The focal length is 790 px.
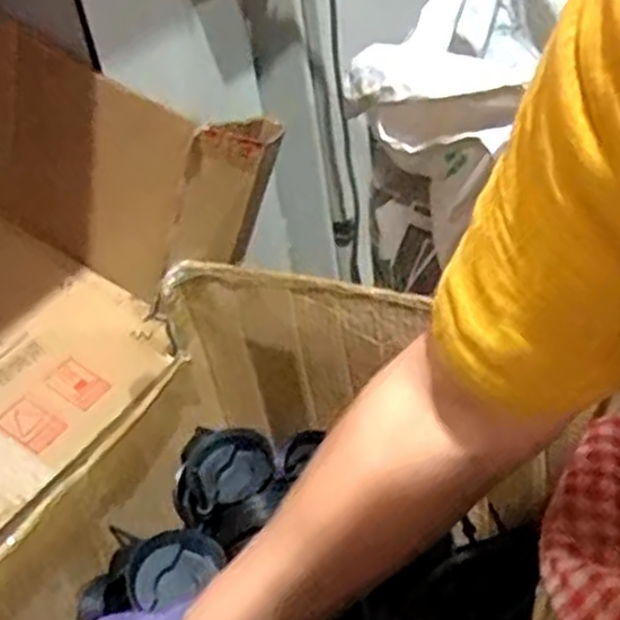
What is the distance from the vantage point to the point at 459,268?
1.118ft

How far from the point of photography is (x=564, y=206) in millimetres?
266

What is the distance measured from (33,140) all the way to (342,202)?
348 mm

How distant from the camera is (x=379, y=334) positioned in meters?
0.671

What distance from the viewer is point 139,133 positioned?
67.8 cm

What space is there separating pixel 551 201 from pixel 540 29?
488 millimetres

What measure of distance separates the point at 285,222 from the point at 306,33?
24.6 cm

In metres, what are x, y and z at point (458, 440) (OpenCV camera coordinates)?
(0.072, 0.063, 0.384)

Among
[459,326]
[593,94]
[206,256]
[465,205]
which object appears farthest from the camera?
[206,256]

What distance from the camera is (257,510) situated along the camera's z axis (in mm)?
654

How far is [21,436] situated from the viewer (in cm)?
66.1

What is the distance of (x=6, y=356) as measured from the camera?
70.7 centimetres

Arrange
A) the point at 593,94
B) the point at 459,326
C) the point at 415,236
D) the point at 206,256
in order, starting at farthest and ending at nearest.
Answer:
the point at 206,256 > the point at 415,236 > the point at 459,326 > the point at 593,94

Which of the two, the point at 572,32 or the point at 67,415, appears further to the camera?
the point at 67,415

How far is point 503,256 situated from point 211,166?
16.32 inches

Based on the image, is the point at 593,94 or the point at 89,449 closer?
the point at 593,94

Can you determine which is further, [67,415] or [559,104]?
[67,415]

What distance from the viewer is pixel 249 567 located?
426mm

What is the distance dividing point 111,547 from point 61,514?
80 millimetres

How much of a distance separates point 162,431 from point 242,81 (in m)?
0.372

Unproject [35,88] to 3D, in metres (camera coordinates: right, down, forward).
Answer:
(-0.254, -0.206, 0.737)

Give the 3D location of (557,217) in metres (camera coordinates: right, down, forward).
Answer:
(0.086, -0.032, 0.271)

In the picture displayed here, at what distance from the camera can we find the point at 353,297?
665mm
